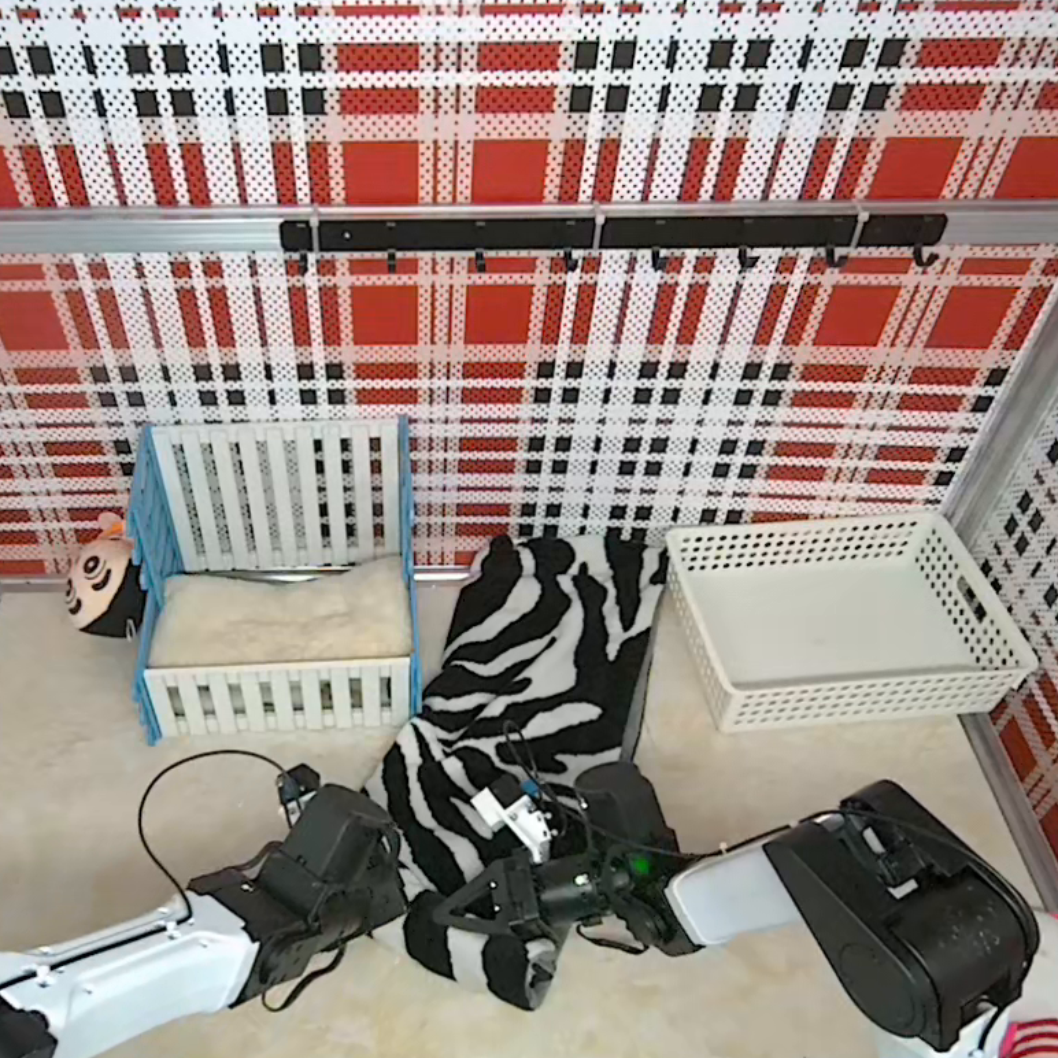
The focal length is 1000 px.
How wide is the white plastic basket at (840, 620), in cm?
36.4
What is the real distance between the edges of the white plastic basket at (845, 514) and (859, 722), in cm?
28.2
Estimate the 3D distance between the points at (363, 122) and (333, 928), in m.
0.671
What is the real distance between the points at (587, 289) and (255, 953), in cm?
72.2
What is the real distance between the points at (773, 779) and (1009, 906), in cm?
52.6
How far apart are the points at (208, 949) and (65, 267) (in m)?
0.700
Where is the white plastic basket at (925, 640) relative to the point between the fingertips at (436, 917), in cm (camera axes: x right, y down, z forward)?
58.2, -26.0, 27.4
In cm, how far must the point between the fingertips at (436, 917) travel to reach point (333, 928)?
19.7
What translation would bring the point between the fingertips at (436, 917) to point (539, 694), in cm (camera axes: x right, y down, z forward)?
11.6, -19.9, 18.6
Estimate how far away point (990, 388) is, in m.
1.068
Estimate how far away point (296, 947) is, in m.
0.653
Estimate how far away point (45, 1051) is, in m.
0.452
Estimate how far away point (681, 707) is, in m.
1.120
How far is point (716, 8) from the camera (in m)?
0.797
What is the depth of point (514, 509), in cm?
123.6
